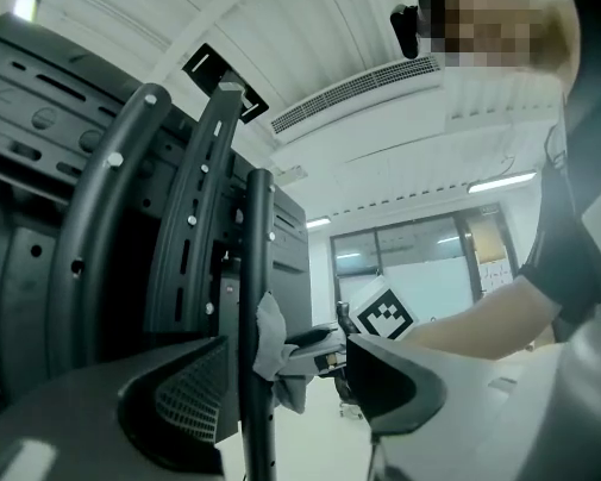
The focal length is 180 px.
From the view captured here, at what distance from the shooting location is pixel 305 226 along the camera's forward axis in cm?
76.1

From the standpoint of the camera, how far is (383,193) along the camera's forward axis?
9.794 ft

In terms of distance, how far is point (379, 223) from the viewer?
3.555 m

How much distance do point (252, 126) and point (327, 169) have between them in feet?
2.964

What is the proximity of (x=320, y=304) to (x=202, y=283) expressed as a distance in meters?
3.534

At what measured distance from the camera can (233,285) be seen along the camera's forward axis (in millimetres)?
323

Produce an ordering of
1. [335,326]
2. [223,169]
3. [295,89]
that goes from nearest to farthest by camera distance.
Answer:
1. [335,326]
2. [223,169]
3. [295,89]

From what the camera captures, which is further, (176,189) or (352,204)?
(352,204)

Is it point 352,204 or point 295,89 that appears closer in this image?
point 295,89

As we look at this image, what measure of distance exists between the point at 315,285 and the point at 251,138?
289.9 cm

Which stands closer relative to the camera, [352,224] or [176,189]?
[176,189]

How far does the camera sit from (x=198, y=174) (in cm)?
23.5

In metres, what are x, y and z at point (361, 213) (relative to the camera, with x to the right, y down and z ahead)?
(1.210, -0.539, 3.521)

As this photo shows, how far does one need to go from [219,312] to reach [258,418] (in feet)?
0.575

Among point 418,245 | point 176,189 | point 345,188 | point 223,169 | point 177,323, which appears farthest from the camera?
point 418,245

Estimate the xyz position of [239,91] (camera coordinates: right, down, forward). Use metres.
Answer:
(-0.141, -0.369, 0.359)

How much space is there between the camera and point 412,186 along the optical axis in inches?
108.55

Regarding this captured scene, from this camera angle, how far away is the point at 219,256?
26.4 centimetres

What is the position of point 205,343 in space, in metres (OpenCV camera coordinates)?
(-0.043, 0.047, 0.068)

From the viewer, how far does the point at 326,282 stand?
3599 millimetres

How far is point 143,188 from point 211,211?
9.7cm

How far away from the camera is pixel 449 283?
2.733 metres

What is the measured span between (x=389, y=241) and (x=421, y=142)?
7.511 ft
